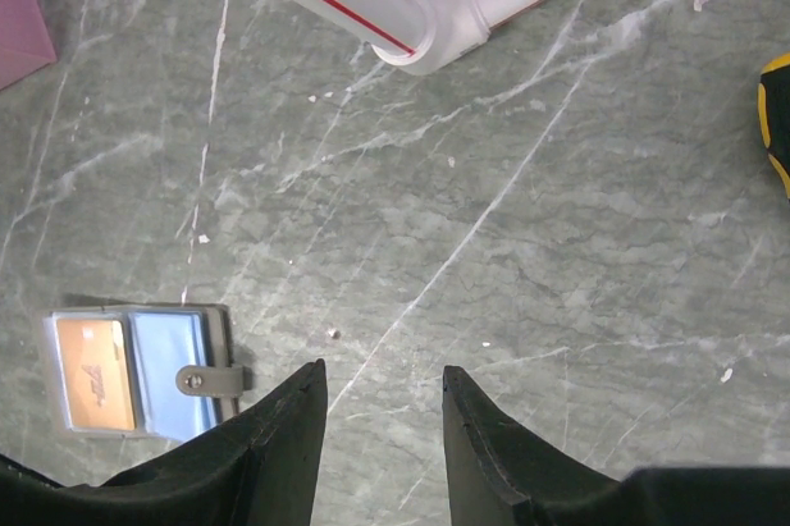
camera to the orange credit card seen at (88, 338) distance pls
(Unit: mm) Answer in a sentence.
The z-distance from the camera to the orange credit card seen at (88, 338) is 407 mm.
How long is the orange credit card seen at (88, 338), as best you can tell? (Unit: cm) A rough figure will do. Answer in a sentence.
The estimated length of the orange credit card seen at (88, 338) is 9 cm.
